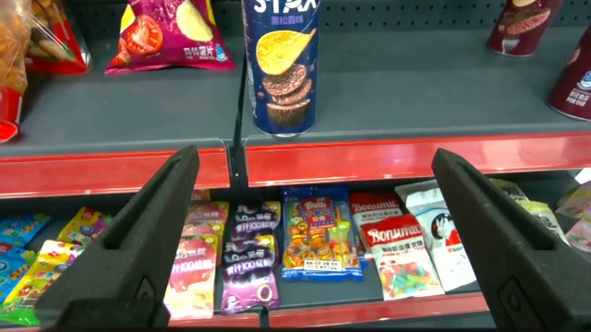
| the spot at pixel (441, 22) z-depth | 51cm. |
| distance from camera to the spot at pixel (165, 243) | 9cm. |
| depth of the spot at pixel (68, 178) | 28cm. |
